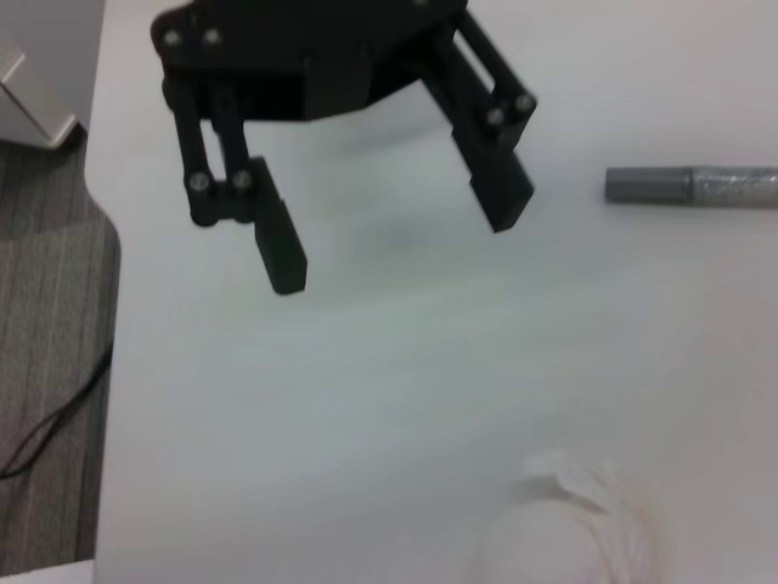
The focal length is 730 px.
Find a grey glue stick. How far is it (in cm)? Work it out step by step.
Location: (693, 184)
Edge pixels: (690, 206), (691, 167)
Size in the image = √((691 − 690)² + (206 − 167)²) = 39 px
Actual size ≈ 1.5 cm
Distance from the camera = focal length × actual size / size in the image = 730 × 1.5 / 39 = 28.1 cm
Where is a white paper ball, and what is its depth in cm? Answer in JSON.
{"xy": [571, 523], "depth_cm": 24.2}
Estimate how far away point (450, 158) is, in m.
0.333
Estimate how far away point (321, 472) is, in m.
0.268
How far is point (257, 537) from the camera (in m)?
0.260
